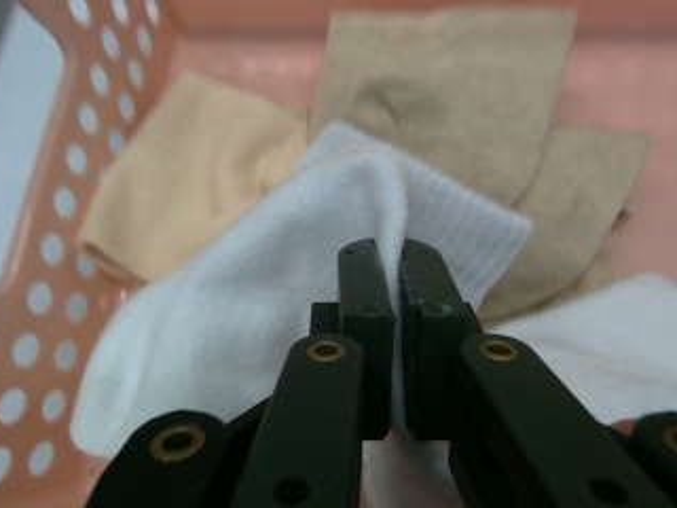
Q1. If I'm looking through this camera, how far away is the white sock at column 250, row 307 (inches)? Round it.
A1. 5 in

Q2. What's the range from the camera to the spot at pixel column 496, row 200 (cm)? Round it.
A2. 12 cm

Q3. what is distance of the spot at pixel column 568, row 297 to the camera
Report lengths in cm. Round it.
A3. 14 cm

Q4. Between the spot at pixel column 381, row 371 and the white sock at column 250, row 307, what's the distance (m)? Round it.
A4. 0.05 m

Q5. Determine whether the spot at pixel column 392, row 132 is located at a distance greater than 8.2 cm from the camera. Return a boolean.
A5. True

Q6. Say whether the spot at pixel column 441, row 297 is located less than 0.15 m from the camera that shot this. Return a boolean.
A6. True

